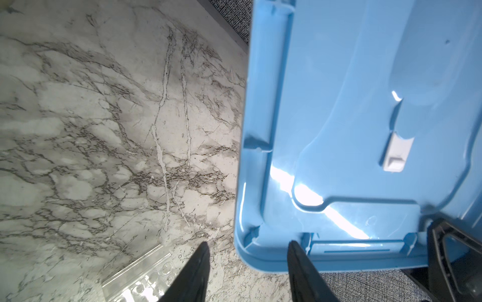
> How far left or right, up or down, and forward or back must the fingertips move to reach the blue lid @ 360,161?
right 7.9 centimetres, up 3.1 centimetres and forward 4.1 centimetres
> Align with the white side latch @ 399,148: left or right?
right
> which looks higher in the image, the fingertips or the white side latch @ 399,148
the white side latch @ 399,148
